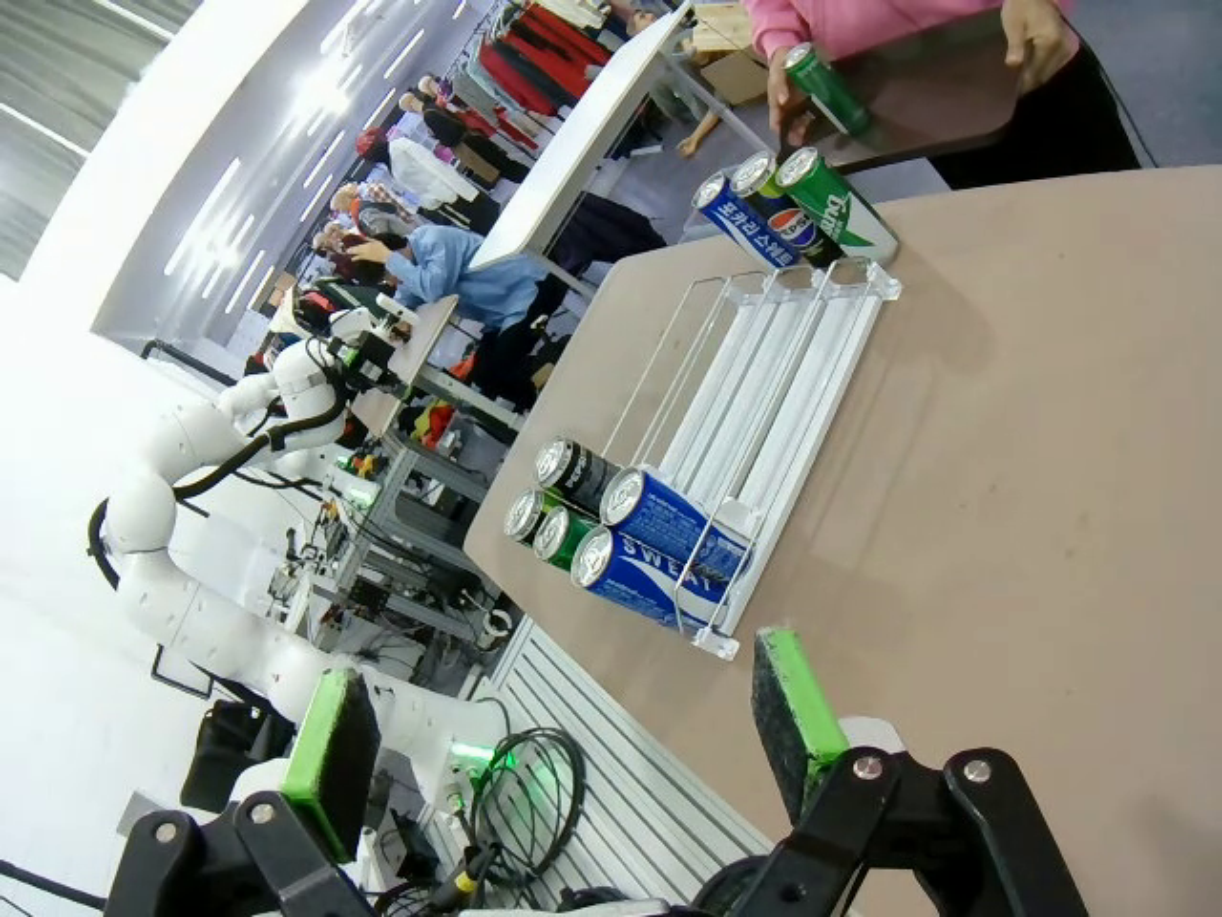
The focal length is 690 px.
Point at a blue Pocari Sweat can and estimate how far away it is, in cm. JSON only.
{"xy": [642, 507], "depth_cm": 53.2}
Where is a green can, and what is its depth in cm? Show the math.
Pixel: (562, 530)
Endpoints: (548, 562), (576, 512)
Apparent size = sqrt((576 - 548)**2 + (562 - 512)**2) = 57 px
True size ~ 5.0 cm
Distance from the camera = focal length * true size / apparent size = 690 * 5.0 / 57 = 60.5 cm
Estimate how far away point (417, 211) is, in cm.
516.2
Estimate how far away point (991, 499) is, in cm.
43.4
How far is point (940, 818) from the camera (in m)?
0.088
